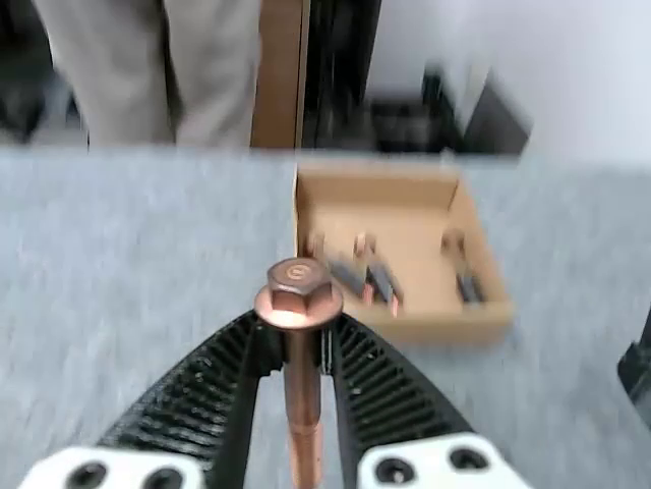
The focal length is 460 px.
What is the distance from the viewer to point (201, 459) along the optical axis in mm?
79

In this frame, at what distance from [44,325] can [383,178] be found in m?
0.309

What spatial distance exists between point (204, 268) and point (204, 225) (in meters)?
0.054

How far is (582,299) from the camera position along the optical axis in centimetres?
37.9

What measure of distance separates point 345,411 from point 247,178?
0.419m

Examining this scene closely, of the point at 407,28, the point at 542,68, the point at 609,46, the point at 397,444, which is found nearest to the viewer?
the point at 397,444

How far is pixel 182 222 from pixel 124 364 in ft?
0.498

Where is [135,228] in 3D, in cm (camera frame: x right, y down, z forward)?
(-16.7, -1.1, 43.9)

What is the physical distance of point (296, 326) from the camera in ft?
0.371

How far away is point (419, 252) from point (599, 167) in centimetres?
25.1

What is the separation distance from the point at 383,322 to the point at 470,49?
1211 mm

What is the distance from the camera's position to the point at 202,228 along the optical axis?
1.438 feet

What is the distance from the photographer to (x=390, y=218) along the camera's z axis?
17.10 inches

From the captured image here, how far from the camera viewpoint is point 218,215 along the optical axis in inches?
17.76

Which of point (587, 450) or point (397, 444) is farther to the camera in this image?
point (587, 450)

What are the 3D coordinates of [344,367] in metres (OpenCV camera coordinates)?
(0.007, 0.029, 0.104)

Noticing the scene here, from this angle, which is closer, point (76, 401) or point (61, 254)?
point (76, 401)

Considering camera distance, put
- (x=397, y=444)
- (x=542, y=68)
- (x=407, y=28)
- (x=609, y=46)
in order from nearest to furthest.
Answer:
(x=397, y=444), (x=609, y=46), (x=542, y=68), (x=407, y=28)

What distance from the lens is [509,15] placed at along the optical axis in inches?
44.11

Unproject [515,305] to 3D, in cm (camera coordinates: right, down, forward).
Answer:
(16.4, 5.3, 37.4)

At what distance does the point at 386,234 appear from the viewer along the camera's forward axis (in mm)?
428

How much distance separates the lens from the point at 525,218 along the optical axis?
17.60 inches

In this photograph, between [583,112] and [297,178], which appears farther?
[583,112]
